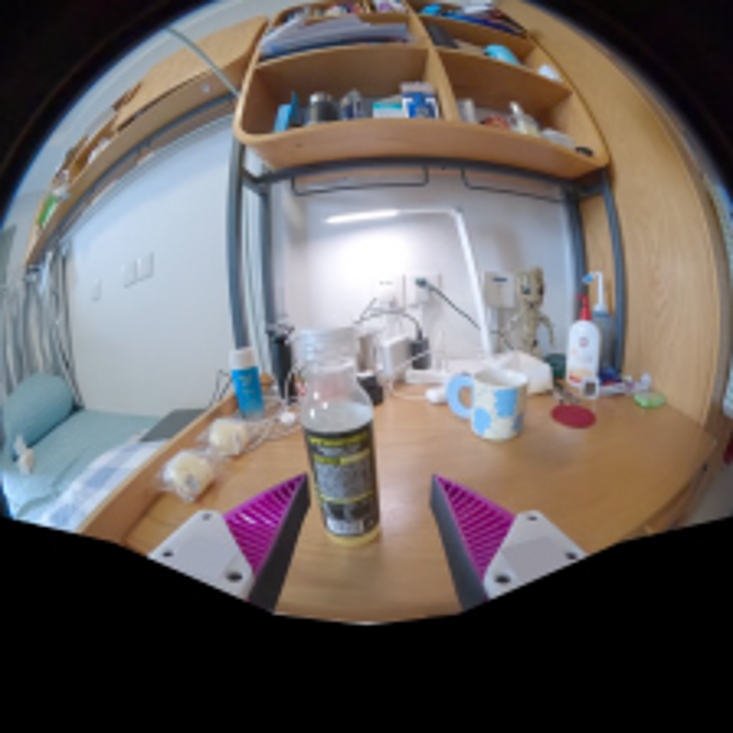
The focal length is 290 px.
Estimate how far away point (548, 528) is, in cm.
7.3
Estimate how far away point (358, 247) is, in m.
0.670
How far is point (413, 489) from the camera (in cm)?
28.8
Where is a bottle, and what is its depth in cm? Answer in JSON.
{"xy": [338, 417], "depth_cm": 18.1}
